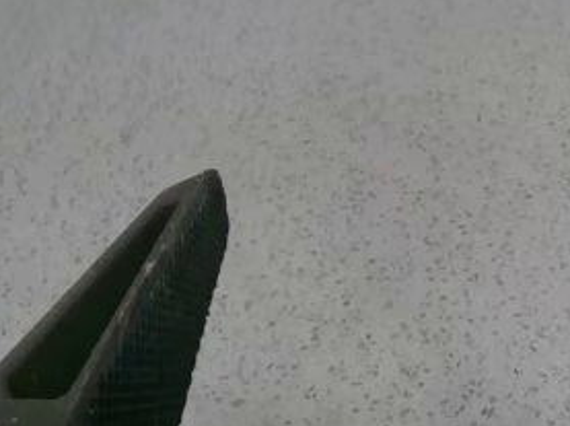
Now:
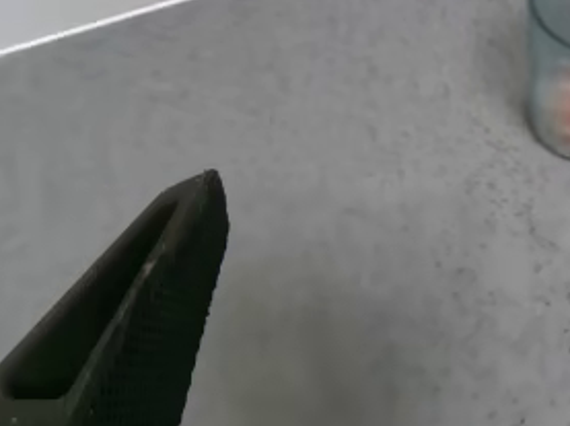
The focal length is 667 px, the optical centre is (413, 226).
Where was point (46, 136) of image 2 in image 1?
[252, 2]
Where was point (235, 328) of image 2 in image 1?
[366, 127]
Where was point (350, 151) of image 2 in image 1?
[495, 49]
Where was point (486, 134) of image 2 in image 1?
out of view
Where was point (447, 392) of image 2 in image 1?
[541, 199]
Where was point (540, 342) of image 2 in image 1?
out of view
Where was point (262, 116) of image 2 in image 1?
[427, 19]
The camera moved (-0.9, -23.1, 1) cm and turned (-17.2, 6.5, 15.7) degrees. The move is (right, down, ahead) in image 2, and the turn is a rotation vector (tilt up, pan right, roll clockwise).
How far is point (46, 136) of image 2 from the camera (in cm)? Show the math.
In image 1: (252, 2)
Lens distortion: small
Without the rotation = (252, 2) rotated by (17.2, -6.5, -15.7) degrees = (39, -189)
Shift in y = -189 - 136 = -325 px
Pixels from centre = -189 - 226 = -415 px
Depth = (focal length × move down - pixels from centre × move ahead) / shift = (667 × (-23.1) - (-415) × 1) / (-325) = (-15407.7 - (-415)) / (-325) = -14992.7 / (-325) = 46.1 cm
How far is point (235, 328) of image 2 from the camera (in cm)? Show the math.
In image 1: (366, 127)
Lens distortion: small
Without the rotation = (366, 127) rotated by (17.2, -6.5, -15.7) degrees = (224, -65)
Shift in y = -65 - 328 = -393 px
Pixels from centre = -65 - 226 = -291 px
Depth = (focal length × move down - pixels from centre × move ahead) / shift = (667 × (-23.1) - (-291) × 1) / (-393) = (-15407.7 - (-291)) / (-393) = -15116.7 / (-393) = 38.5 cm
